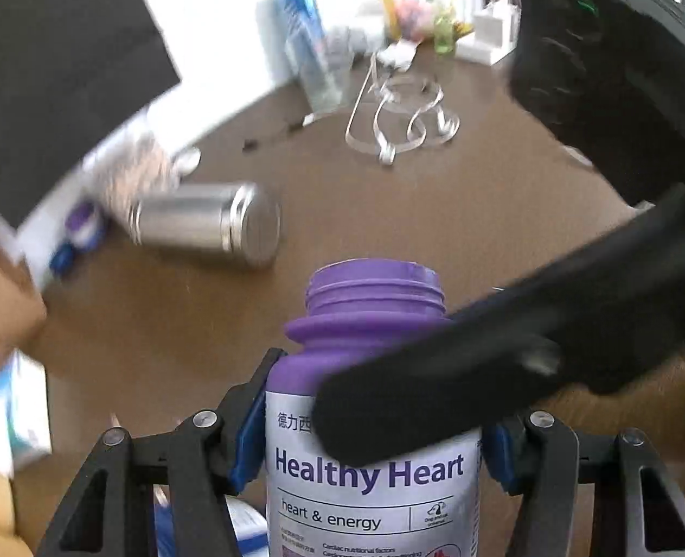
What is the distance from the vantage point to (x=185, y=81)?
1.268 feet

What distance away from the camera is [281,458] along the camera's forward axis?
0.070 m

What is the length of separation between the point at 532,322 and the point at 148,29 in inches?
14.24

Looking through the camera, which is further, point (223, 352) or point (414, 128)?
point (414, 128)

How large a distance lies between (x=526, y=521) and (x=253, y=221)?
24.7 cm

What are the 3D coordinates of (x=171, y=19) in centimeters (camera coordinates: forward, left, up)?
(30.7, 24.5, 34.6)

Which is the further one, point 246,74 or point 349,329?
point 246,74

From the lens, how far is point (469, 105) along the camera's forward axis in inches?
14.14

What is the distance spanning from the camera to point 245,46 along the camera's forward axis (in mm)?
410

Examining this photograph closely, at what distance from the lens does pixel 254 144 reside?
39.3cm

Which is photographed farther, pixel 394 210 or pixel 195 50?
pixel 195 50

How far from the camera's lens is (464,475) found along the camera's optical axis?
68mm

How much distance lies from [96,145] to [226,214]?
0.182m

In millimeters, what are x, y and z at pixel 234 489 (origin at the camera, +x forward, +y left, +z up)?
(61, 25, -47)

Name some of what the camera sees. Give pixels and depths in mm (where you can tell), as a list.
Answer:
- dark monitor (39, 47)
- purple jar (347, 487): 61 mm
- steel cup (207, 223): 243 mm
- brown table (484, 204): 269 mm
- clear ribbon (402, 123)

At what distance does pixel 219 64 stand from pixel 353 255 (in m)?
0.387

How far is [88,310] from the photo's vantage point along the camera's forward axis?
0.307 metres

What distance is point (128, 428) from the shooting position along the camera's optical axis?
0.223m
